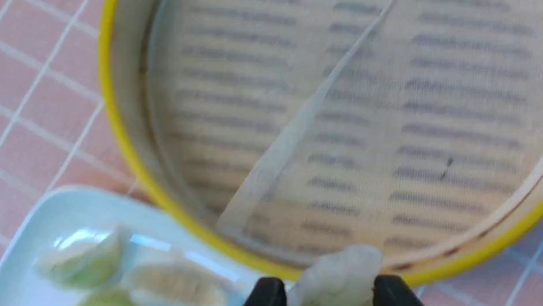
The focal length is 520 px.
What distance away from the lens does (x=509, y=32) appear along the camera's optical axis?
0.274m

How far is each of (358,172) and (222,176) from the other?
0.075 meters

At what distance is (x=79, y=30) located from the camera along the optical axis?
352 mm

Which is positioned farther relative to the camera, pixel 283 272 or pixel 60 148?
pixel 60 148

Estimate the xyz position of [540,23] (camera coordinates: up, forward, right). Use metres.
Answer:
(0.067, 0.268, 0.140)

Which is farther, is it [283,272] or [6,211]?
[6,211]

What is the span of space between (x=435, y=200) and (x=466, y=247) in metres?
0.033

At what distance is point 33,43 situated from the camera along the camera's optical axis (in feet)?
1.171

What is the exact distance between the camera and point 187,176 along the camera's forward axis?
291 mm

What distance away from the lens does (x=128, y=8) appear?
28.9cm

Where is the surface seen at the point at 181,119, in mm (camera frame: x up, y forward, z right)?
(18, 295, -49)

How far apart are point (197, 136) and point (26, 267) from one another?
5.40 inches

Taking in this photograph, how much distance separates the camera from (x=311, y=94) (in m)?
0.289

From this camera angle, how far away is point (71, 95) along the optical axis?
34.8cm

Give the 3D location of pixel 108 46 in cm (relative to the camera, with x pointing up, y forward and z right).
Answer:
(5.4, 27.7, -8.2)

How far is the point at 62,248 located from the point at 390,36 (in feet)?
0.755

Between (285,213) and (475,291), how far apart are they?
11.8 cm

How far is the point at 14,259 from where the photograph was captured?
0.323 metres

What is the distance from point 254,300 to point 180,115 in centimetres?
20.6

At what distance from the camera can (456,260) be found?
241 millimetres

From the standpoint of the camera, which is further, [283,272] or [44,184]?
[44,184]
